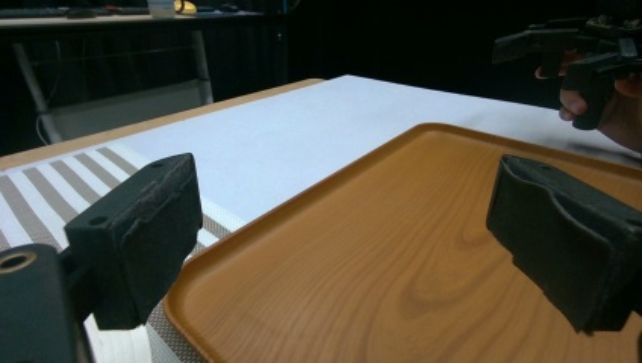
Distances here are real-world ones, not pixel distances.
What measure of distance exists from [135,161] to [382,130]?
0.994 ft

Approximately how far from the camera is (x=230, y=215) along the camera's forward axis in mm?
271

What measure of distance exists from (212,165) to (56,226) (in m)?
0.142

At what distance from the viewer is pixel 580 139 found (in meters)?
0.422

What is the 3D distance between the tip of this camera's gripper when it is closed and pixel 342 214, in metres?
0.160

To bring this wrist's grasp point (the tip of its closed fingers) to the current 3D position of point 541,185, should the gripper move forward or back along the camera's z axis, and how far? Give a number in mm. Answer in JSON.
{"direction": "back", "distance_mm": 37}

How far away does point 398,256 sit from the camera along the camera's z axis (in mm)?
226

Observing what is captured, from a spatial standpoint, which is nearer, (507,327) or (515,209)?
(515,209)

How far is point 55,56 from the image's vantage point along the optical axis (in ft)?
3.758

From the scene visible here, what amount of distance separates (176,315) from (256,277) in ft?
0.163

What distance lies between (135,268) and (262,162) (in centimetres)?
29.9

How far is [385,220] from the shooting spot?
262 millimetres

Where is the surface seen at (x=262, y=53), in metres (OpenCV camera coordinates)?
(-0.296, -0.648, 1.657)

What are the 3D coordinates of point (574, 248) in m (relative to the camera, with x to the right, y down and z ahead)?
(0.051, 0.014, 0.066)

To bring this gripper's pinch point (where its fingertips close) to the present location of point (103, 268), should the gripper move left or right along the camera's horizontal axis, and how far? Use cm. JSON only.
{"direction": "left", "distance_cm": 4.9}

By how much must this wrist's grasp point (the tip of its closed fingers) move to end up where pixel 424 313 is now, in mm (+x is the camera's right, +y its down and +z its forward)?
(49, 73, 73)

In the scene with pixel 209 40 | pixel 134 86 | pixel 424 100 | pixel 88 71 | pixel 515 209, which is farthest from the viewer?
pixel 209 40

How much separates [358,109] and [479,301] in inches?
15.07

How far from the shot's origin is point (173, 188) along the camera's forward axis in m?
0.075

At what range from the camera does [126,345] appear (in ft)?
0.539

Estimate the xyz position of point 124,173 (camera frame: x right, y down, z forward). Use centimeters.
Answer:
(-20.0, -0.9, 33.3)

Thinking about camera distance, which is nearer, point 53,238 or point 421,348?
point 421,348

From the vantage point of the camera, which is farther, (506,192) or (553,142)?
(553,142)

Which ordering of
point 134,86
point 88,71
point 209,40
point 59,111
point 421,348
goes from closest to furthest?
point 421,348
point 59,111
point 88,71
point 134,86
point 209,40

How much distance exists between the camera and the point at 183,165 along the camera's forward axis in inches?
3.15

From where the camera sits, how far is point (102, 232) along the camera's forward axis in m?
0.056

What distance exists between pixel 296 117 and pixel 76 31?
32.85 inches
